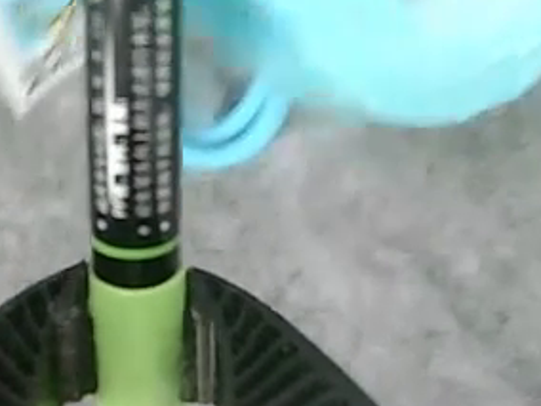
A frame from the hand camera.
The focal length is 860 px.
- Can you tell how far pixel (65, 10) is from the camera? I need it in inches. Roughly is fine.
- It's 7in away.
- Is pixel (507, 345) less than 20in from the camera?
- yes
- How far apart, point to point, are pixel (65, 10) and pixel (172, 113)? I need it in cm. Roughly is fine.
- That's roughly 9cm.
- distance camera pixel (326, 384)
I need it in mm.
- Estimated at 108mm.
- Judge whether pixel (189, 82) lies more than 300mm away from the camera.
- no
